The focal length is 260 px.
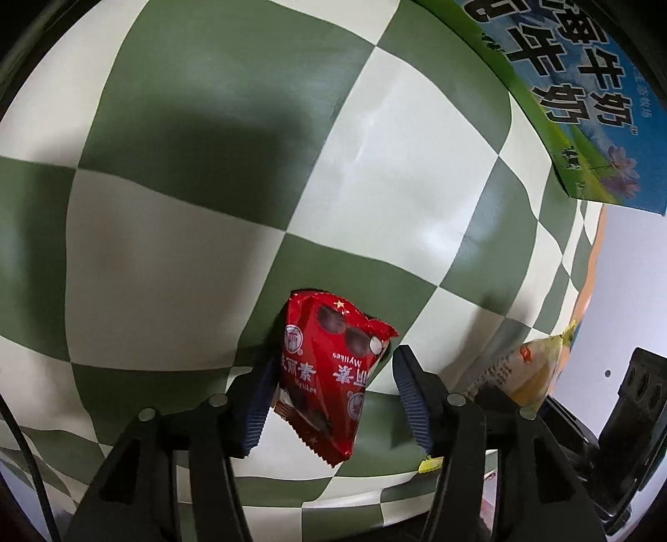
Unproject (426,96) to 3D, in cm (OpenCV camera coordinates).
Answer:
(4.5, -9.2, 9.4)

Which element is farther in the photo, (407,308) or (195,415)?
(407,308)

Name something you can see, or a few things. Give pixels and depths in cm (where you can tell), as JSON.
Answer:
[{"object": "box", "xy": [584, 104]}, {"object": "yellow bag", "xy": [530, 370]}, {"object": "green-and-cream checkered cloth", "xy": [208, 208], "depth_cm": 8.3}, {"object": "small red snack packet", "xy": [329, 375], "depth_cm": 9.5}]

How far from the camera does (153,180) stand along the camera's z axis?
69 millimetres

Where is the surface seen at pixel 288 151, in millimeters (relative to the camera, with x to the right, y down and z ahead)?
(-18, -50, 86)

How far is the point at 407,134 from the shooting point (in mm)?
100

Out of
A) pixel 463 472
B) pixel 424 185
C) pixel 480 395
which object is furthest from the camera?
pixel 480 395

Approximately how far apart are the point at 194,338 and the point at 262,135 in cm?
9.1

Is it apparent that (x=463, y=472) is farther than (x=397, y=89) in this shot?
No

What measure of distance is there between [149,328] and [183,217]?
53 mm

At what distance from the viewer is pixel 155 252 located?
0.265 ft

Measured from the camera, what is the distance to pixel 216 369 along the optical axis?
0.11m

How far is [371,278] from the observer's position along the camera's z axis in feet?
0.41

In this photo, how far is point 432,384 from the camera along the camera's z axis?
89 millimetres

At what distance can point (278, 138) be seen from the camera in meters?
0.08

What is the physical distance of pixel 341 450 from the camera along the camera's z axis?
90 mm

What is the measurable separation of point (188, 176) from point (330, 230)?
0.203ft

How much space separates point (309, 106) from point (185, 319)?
10.2cm
